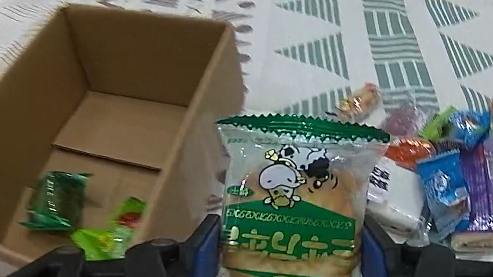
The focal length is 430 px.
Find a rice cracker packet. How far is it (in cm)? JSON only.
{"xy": [294, 215], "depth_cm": 13.1}
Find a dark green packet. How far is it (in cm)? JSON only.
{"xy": [56, 201], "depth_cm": 25.7}
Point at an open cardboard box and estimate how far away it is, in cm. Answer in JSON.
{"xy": [204, 82], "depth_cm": 25.3}
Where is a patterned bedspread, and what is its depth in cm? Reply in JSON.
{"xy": [413, 13], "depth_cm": 48.7}
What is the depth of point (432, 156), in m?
0.304
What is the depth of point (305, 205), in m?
0.132
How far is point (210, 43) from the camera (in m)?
0.307
